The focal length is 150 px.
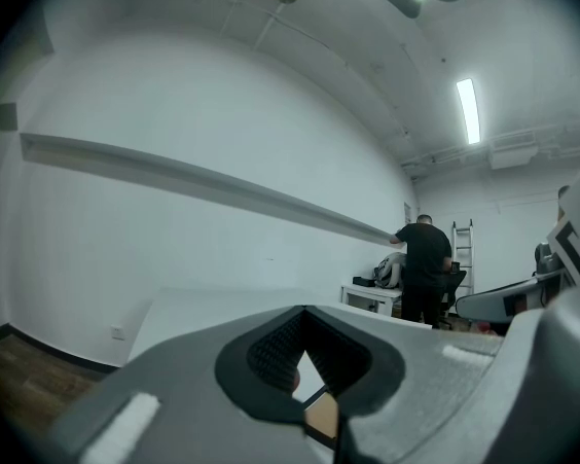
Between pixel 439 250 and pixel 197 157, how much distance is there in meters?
1.88

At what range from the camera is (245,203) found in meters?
1.07

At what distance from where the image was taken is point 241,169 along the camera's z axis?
0.95 meters

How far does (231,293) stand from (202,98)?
133.9 centimetres

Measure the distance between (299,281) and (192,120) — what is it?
4.627ft

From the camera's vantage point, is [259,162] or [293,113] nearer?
[259,162]

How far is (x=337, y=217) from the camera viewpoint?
149.1cm

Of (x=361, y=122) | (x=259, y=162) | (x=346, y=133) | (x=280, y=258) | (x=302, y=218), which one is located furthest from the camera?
(x=361, y=122)

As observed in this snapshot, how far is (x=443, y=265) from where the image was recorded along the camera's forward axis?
93.9cm

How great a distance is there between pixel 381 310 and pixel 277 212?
1844 millimetres

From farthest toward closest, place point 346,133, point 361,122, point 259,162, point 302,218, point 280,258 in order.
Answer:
point 361,122, point 346,133, point 302,218, point 280,258, point 259,162

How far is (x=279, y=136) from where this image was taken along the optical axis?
43.78 inches

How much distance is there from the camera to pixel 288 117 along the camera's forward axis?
117.1 centimetres

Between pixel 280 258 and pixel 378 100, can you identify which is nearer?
pixel 280 258

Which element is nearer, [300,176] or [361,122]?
[300,176]

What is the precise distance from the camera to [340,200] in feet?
4.65

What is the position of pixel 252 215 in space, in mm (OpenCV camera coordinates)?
(-269, -117, 1093)

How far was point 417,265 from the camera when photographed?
3.396ft

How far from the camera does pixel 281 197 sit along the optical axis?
1.15 m

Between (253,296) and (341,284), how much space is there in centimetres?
99.7

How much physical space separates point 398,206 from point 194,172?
271.3 cm

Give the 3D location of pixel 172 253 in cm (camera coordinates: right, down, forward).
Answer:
(-70.2, 13.1, 81.0)

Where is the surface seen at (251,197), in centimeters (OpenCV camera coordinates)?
(-28.1, -25.2, 109.6)
